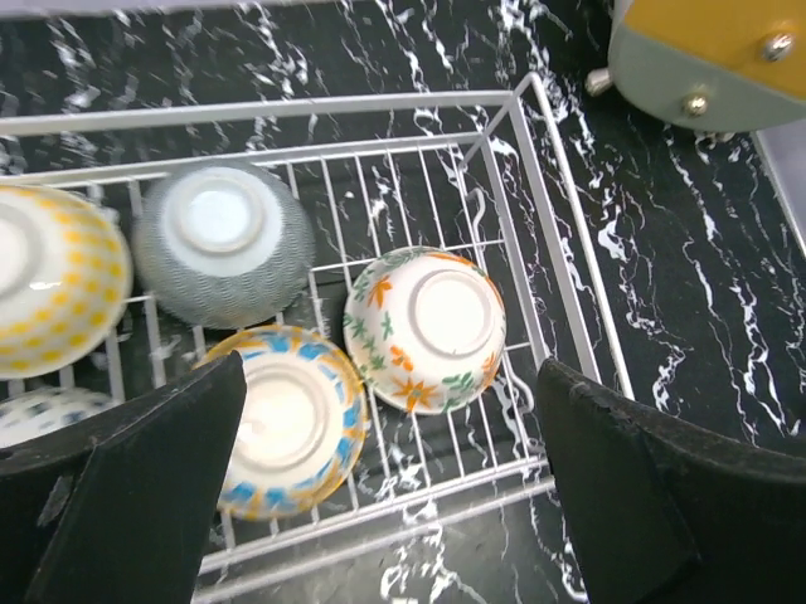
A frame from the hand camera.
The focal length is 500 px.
Q1. Side offset from my fingertips to the yellow dotted bowl near (x=66, y=264)?
A1. left: 17.9 cm

Q2. How much distance separates the camera from the yellow dotted bowl near (x=66, y=264)?
A2. roughly 26.8 cm

Q3. Align with the rack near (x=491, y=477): left or right?
A3. right

Q4. Along the approach direction, how far must the gripper still advance to reach the blue-dotted white bowl near (x=222, y=242)?
A4. roughly 12.6 cm

Q5. Would a 10 cm advance of the TCP along its approach vector fall short of the rack?
A5. nope

Q6. I need to center on the blue-dotted white bowl near (x=222, y=242). Shift left or right?
A6. left

